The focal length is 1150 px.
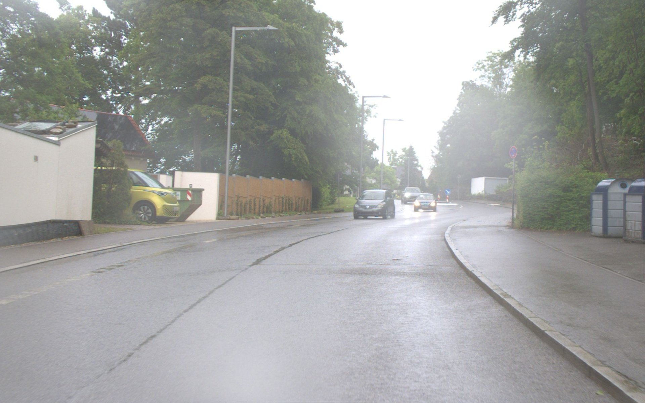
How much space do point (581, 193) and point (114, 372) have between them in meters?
30.1

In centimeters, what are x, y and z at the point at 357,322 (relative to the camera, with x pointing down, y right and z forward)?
(134, 40, 1249)

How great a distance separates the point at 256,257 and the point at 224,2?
4093cm

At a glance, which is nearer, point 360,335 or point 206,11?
point 360,335

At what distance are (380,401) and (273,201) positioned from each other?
160ft

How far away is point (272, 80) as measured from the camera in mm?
61318

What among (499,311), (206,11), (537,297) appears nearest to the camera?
(499,311)

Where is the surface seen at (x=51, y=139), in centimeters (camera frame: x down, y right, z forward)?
(-129, -602, 2574)

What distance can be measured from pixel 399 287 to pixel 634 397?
8.85 meters

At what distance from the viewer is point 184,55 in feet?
219

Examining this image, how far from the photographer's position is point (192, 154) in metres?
71.5

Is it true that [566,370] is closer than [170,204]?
Yes

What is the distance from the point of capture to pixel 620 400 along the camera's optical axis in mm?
8280

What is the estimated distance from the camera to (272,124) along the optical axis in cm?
6078

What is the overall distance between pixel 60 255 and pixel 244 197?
3001 cm

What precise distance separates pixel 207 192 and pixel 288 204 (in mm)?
17348

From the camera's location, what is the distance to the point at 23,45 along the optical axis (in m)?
48.4

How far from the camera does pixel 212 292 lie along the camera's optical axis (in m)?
15.5

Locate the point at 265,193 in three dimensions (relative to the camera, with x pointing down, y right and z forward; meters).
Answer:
(-0.18, -2.62, 55.32)

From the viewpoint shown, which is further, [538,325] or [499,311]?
[499,311]

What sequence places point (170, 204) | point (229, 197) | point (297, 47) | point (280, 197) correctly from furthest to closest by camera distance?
point (297, 47), point (280, 197), point (229, 197), point (170, 204)

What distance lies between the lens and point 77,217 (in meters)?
27.9

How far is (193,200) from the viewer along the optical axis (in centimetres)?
4208
